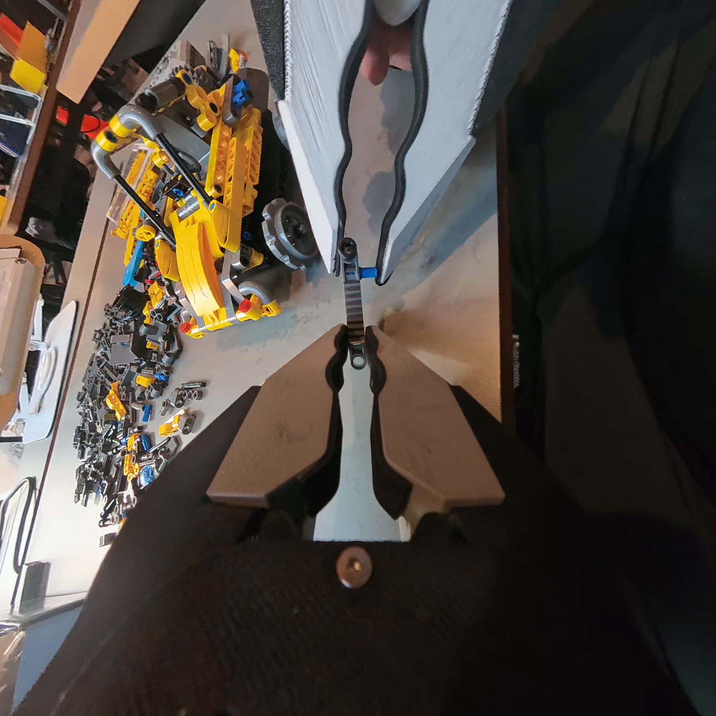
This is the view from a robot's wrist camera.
Compute the depth of pixel (233, 29) in camera coordinates. In inches, please. Reply in plain English.
The image puts pixel (233, 29) at a depth of 13.5 in.
How far away does pixel (302, 68) sit from the point where this was shot (inches)? Reply in plain English.
Relative to the camera, pixel (302, 68) sits at a depth of 3.8 in.
Depth to pixel (218, 34), please. In inches, please. Reply in plain English.
Measured from the camera, pixel (218, 34) is 14.4 in away.
Tell me how far into the scene pixel (300, 370) sits, measured from the camera. In inches, please. Reply in plain English.
Along the camera's viewing axis, pixel (300, 370) is 4.0 in out.
What's the depth to pixel (621, 591) (inches)? Reply in plain English.
From the lens, pixel (621, 591) is about 6.0 in away.
Which sits further from the lens, pixel (623, 360) or pixel (22, 330)? Reply in plain English.
Between pixel (22, 330) and pixel (623, 360), the more distant from the lens is pixel (22, 330).
